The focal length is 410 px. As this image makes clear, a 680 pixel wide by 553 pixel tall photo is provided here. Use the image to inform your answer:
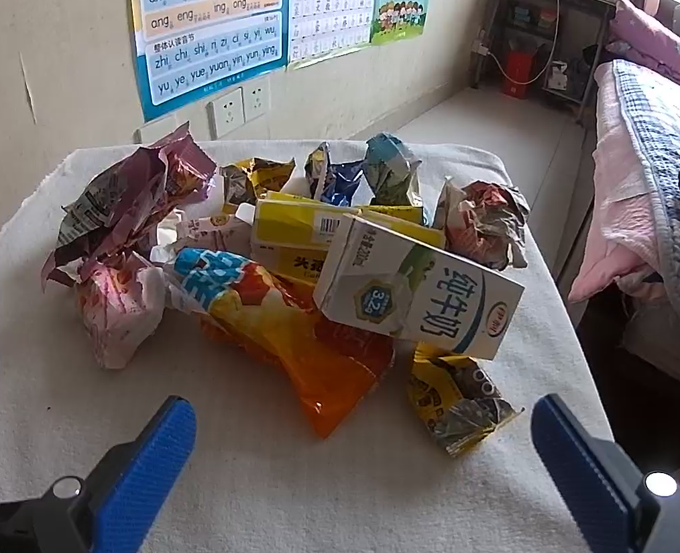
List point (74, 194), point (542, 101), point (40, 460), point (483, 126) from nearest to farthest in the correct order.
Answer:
point (40, 460) → point (74, 194) → point (483, 126) → point (542, 101)

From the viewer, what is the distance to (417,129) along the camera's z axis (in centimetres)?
157.7

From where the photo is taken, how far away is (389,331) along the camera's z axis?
0.703 ft

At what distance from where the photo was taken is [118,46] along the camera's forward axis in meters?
0.523

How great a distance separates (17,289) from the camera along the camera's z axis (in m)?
0.280

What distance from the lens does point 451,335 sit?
0.224 meters

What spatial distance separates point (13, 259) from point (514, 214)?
17.12 inches

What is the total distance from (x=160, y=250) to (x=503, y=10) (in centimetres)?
247.3

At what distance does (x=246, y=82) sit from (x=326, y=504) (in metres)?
0.851

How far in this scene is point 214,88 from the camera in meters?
0.749

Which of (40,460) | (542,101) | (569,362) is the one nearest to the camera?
(40,460)

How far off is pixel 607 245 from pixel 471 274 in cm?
27.2

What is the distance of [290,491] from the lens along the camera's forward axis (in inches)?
7.62

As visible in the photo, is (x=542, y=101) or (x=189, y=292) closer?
(x=189, y=292)

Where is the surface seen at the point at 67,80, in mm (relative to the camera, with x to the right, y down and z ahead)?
(-422, -299, 477)

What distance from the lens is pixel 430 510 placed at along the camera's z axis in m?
0.187

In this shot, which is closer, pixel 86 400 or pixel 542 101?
pixel 86 400

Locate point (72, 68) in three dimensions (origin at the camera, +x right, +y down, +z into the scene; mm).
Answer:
(-413, -317, 474)

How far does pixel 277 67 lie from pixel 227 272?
80.8 centimetres

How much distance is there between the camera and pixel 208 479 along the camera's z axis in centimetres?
19.4

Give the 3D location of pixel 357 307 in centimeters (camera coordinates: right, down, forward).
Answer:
(0.9, 1.6, 20.7)

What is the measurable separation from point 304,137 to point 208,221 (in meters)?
0.859
